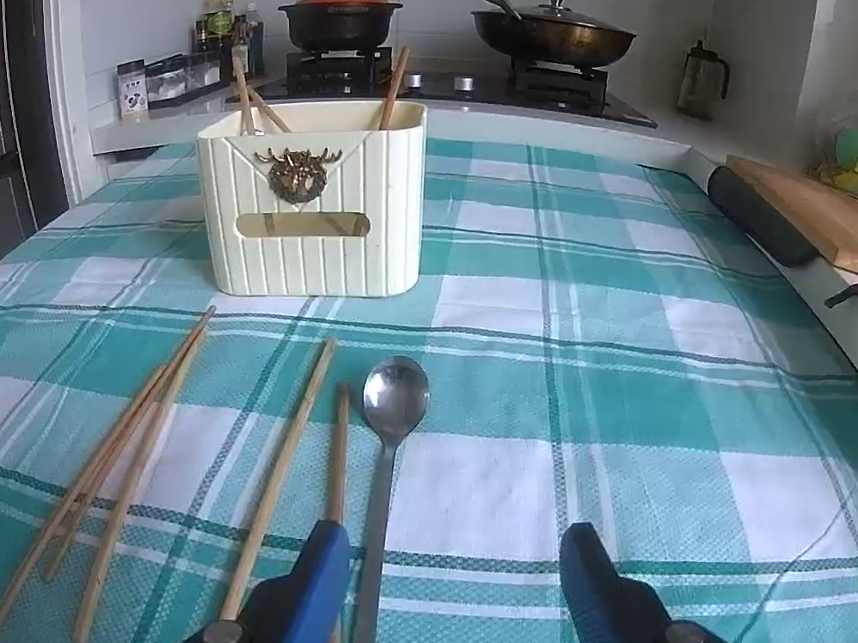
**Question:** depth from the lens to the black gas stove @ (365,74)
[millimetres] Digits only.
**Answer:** 874

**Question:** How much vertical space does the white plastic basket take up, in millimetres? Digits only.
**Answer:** 120

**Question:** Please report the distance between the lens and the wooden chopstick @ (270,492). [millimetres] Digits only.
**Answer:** 236

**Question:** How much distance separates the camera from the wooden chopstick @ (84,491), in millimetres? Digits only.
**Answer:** 226

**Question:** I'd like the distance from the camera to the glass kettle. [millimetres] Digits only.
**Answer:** 973

